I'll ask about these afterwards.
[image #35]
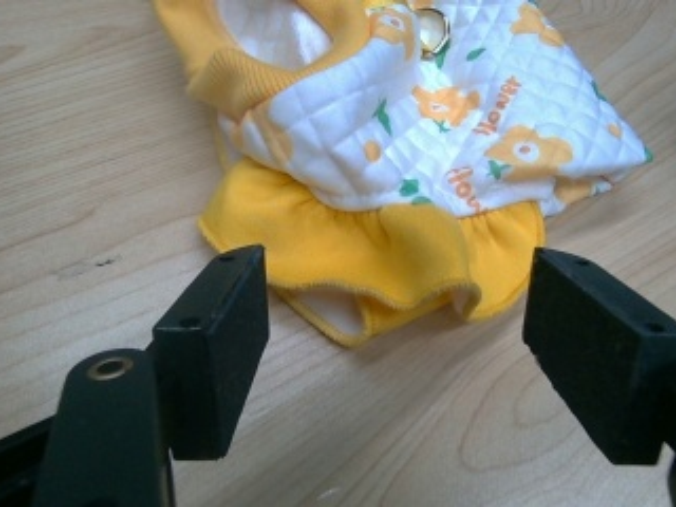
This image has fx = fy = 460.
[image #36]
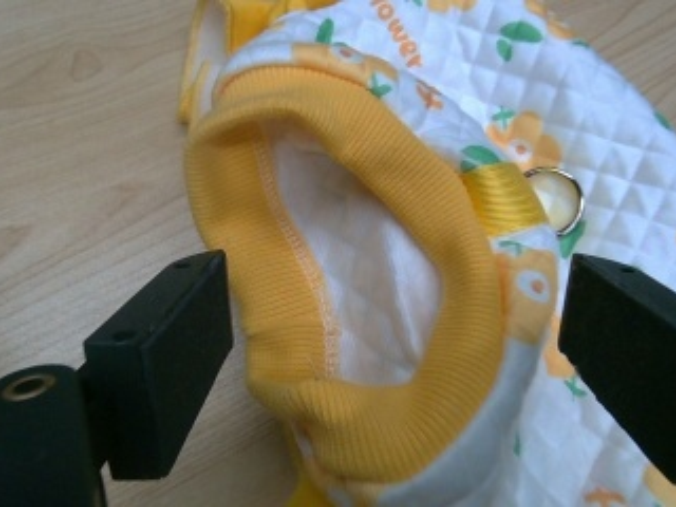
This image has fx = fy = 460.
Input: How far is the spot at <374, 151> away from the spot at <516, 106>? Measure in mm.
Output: 75 mm
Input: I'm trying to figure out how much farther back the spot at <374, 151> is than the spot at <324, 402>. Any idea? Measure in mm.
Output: 21 mm
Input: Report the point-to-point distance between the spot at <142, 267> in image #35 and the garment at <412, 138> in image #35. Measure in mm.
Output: 101 mm
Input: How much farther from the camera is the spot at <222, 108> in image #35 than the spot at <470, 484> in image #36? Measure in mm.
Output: 58 mm
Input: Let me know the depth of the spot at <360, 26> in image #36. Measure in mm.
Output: 155 mm
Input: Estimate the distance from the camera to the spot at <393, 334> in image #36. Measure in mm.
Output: 117 mm
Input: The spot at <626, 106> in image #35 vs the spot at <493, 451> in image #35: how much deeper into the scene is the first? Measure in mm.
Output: 88 mm
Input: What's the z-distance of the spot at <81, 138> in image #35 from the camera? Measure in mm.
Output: 171 mm
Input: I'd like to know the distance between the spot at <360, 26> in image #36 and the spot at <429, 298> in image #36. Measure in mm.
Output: 98 mm
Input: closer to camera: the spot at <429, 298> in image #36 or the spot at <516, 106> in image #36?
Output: The spot at <429, 298> in image #36
